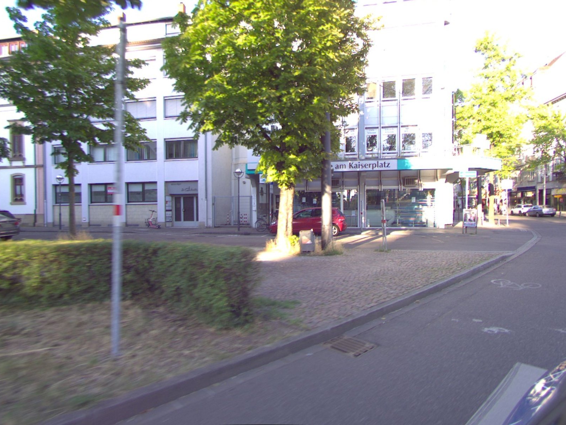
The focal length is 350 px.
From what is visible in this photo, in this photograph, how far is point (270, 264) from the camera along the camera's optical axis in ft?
28.8

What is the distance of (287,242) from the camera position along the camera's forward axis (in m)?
12.0

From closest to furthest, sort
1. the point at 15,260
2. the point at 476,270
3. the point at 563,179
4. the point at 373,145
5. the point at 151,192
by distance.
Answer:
the point at 15,260 < the point at 476,270 < the point at 373,145 < the point at 151,192 < the point at 563,179

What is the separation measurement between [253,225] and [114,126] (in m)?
11.8

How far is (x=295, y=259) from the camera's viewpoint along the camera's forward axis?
32.2ft

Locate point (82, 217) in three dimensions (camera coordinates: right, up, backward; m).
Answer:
(-15.17, -0.41, -25.75)

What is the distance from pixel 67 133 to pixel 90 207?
1617 cm

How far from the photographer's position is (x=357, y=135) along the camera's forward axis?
23.0 meters

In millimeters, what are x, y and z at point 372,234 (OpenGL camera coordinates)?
(4487, -1053, -17921)

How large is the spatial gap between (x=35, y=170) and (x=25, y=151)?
5.83 ft

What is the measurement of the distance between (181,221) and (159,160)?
4.52 m

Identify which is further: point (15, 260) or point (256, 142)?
point (256, 142)

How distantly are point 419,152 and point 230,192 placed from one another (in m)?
14.2

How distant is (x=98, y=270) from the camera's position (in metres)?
4.73

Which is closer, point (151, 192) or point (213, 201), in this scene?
point (213, 201)

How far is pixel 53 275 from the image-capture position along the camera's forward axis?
4519 millimetres

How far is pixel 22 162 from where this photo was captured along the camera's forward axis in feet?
86.7

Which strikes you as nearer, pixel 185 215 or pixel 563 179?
pixel 185 215

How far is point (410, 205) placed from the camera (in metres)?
27.0

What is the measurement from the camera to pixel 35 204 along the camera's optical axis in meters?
26.3

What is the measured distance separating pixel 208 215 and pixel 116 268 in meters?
19.4

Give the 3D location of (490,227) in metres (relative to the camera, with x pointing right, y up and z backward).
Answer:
(12.02, -0.84, -21.14)

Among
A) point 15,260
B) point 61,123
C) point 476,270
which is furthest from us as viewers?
point 61,123
